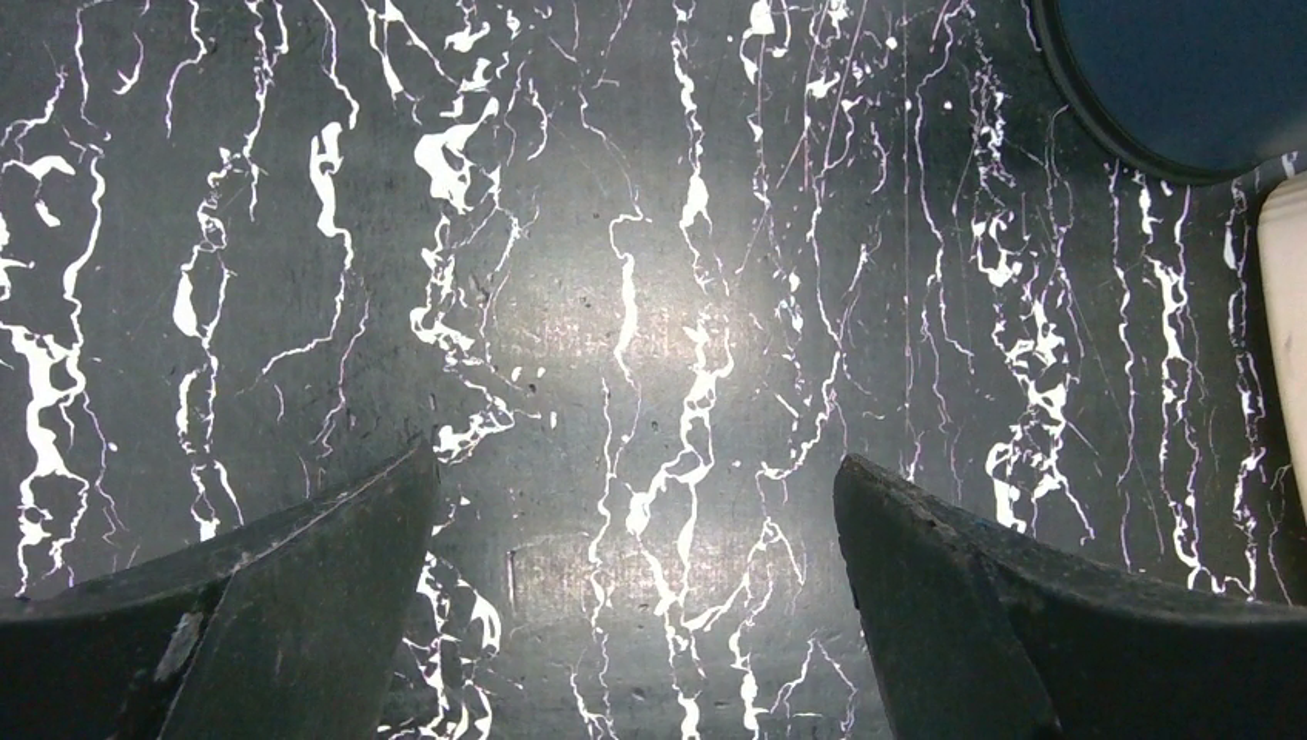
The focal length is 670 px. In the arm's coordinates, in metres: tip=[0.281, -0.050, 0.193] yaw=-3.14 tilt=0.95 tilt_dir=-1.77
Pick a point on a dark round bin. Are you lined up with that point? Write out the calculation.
Dark round bin: pixel (1178, 70)
Spot straight below the gripper: (540, 431)
Gap right in the picture ≈ 0.333 m
Gap up in the picture ≈ 0.194 m
Picture right, in the arm's axes = (cos(yaw), sin(yaw)) = (cos(-3.14), sin(-3.14)) = (-1.000, -0.002)
Picture up, in the arm's axes = (-sin(yaw), cos(yaw)) = (0.002, -1.000)
Move = gap right × picture right + gap up × picture up = 0.333 × (-1.000, -0.002) + 0.194 × (0.002, -1.000) = (-0.333, -0.195) m
Goal = tip + move = (0.281, -0.050) + (-0.333, -0.195) = (-0.052, -0.245) m
Distance to move = √((-0.333)² + (-0.195)²) = 0.386 m
Lined up (within 0.02 m)? 0.386 ≥ 0.02, so no
